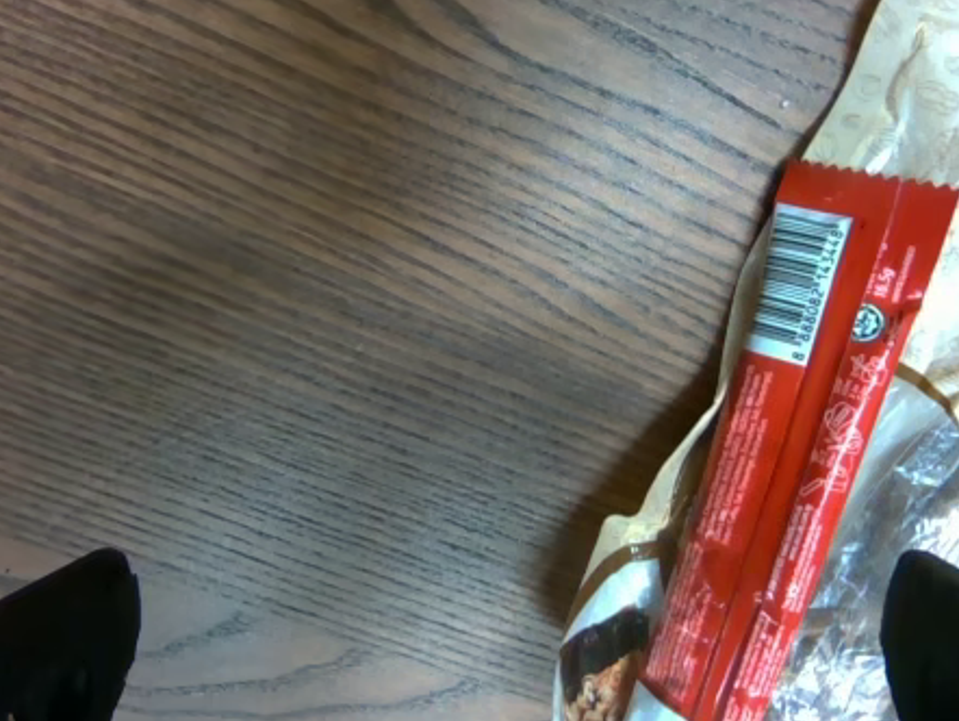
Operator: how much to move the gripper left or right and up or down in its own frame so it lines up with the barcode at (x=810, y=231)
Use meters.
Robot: Right: 0.066 m, then up: 0.027 m.
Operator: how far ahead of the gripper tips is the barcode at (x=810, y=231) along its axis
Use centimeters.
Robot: 7.4 cm.
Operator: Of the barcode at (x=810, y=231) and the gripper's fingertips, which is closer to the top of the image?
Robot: The barcode at (x=810, y=231).
